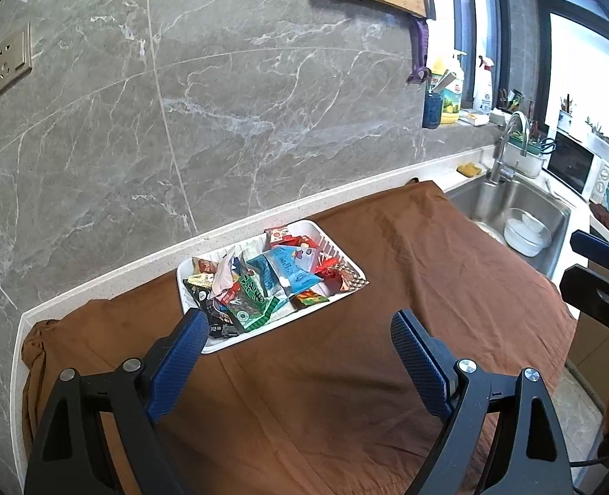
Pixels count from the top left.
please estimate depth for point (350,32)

16.5in

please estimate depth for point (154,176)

15.3in

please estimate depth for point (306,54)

16.3in

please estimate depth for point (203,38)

11.7in

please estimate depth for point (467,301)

18.2in

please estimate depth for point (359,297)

19.2in

